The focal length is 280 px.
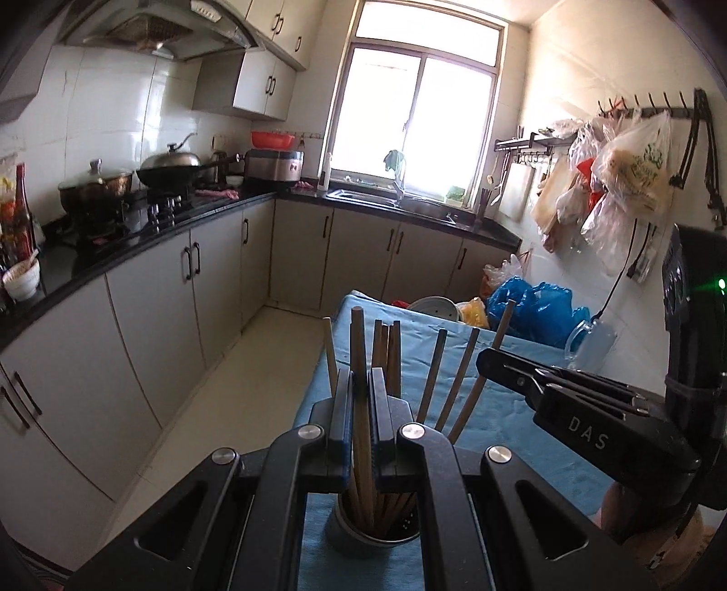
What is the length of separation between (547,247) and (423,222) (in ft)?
2.220

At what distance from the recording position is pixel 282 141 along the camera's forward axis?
5.259 ft

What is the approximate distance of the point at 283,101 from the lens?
1.546 metres

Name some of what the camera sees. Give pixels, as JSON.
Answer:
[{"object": "grey metal holder", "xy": [370, 536]}]

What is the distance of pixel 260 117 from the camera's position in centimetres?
148.7

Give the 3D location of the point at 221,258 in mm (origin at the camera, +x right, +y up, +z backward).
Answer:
(-607, 197, -1100)

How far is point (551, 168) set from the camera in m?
1.042

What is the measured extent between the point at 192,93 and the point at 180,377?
58.65 inches

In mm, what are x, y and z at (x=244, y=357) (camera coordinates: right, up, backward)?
(-616, -283, -1368)

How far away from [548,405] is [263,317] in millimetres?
1764

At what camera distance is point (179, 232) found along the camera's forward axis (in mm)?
766

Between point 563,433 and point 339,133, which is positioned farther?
point 339,133

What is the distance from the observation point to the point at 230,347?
137.7cm

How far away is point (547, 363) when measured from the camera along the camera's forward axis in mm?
575

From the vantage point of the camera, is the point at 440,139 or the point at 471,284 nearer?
the point at 471,284

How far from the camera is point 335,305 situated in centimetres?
177.5

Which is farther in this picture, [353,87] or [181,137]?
[353,87]

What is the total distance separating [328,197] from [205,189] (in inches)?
27.33
